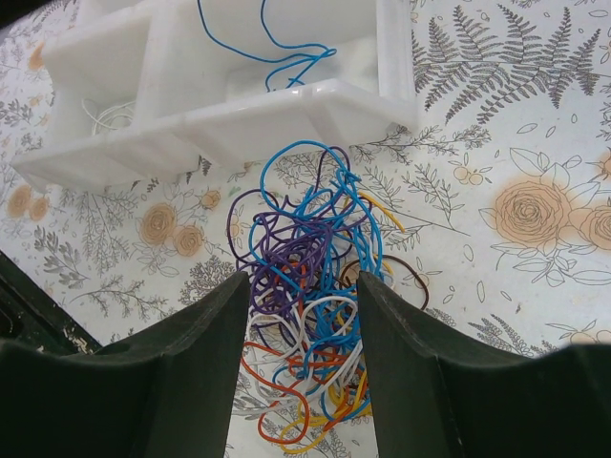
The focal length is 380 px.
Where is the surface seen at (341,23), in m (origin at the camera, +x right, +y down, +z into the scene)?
(0.028, -0.166, 0.295)

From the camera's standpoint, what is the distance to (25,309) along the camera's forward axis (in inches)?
14.70

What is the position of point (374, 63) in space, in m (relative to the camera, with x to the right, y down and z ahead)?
(0.055, -0.135, 0.296)

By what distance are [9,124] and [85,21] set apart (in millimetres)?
187

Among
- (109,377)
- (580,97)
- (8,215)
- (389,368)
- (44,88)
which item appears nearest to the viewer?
(109,377)

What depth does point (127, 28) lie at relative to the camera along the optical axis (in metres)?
0.304

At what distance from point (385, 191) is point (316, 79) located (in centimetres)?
12.0

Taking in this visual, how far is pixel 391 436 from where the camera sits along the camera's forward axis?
3.58 inches

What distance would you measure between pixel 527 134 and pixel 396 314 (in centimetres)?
20.4

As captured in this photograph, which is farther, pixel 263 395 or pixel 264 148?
pixel 264 148

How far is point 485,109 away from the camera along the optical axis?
254 mm

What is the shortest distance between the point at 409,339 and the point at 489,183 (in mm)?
193

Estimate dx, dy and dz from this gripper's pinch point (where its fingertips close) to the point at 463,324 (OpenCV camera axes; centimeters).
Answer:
(9.5, 3.5, 7.3)

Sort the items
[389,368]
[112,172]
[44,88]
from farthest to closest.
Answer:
[44,88]
[112,172]
[389,368]

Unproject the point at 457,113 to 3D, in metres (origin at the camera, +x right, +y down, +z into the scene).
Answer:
(0.106, -0.084, 0.261)

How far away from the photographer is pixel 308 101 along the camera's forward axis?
8.56 inches

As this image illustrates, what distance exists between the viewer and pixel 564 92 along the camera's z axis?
238 mm

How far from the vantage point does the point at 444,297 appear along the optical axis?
0.755ft

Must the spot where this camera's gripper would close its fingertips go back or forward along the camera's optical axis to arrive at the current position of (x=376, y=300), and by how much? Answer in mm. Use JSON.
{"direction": "back", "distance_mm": 39}

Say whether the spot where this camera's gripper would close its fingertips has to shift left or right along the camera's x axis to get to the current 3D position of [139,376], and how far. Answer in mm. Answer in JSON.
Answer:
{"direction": "left", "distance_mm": 22}

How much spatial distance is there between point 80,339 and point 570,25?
1.508 ft

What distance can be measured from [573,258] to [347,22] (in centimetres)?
23.1

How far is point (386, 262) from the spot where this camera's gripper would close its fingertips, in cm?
11.4

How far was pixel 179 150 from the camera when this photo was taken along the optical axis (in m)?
0.286

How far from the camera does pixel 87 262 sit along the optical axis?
0.353 meters

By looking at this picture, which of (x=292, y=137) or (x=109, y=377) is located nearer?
(x=109, y=377)

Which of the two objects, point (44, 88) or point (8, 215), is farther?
point (44, 88)
